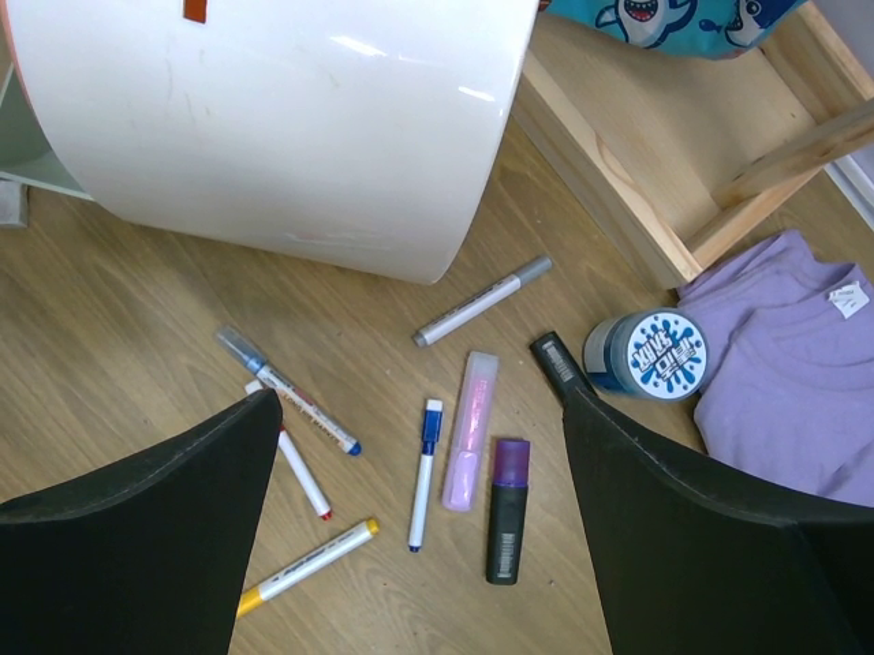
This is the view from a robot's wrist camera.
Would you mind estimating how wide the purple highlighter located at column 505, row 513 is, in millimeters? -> Around 26 mm, I'd say.
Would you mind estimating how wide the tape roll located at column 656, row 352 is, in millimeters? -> Around 57 mm, I'd say.
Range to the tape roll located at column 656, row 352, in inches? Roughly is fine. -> 14 in.
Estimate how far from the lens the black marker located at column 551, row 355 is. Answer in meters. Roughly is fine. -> It's roughly 0.41 m from the lens.
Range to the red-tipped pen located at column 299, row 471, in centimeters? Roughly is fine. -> About 38 cm.
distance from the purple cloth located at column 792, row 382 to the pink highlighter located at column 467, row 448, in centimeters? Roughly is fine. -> Roughly 26 cm.
